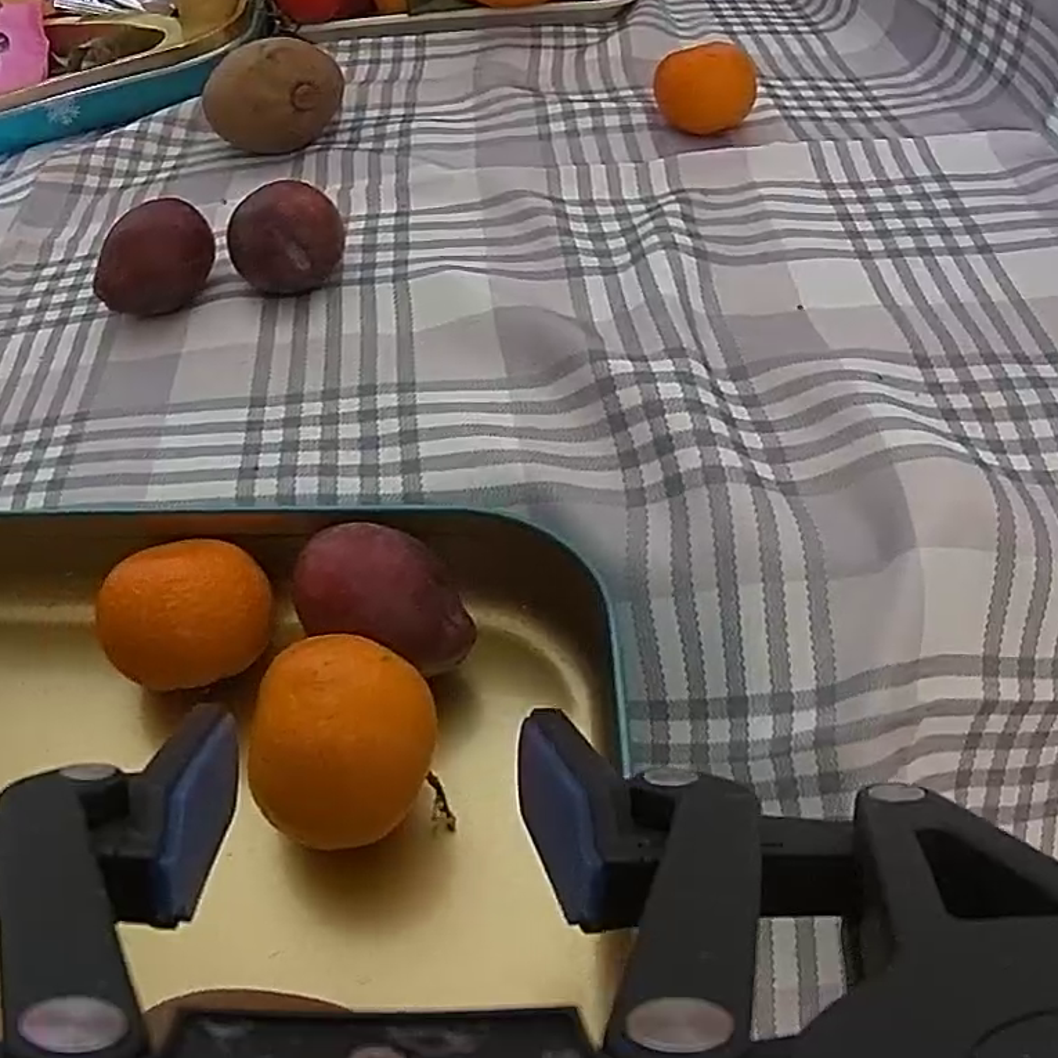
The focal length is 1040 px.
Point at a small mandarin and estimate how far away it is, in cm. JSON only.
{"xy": [706, 90], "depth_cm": 34.7}
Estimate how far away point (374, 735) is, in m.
0.20
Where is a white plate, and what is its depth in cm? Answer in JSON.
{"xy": [497, 15], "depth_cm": 45.9}
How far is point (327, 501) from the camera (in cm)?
26.0
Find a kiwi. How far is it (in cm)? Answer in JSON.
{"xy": [273, 94], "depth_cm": 38.3}
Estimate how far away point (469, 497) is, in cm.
25.3
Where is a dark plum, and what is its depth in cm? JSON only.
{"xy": [385, 592], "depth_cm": 22.7}
